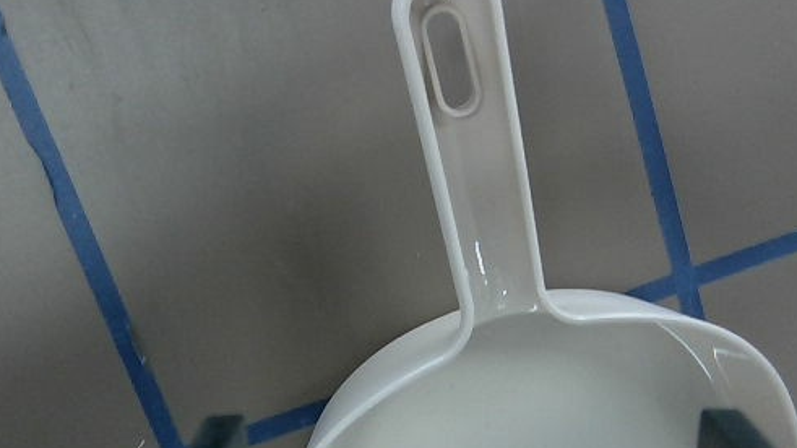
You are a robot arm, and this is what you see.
The TCP reaches the dustpan handle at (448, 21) after a tool-frame translation of 2 millimetres left, 92 millimetres up and 170 millimetres forward.
